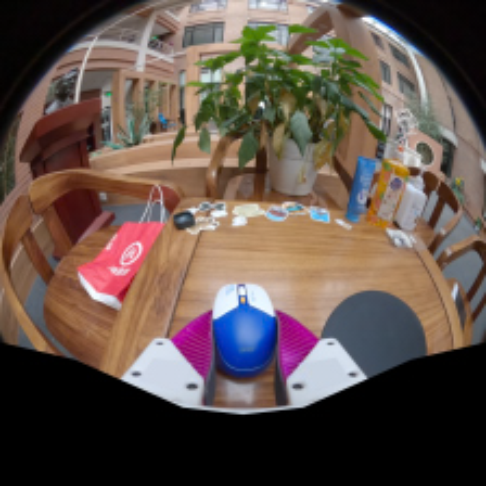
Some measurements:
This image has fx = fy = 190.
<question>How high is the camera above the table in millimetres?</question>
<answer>210 mm</answer>
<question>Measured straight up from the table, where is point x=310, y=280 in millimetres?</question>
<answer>0 mm</answer>
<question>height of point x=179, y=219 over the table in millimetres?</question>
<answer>17 mm</answer>
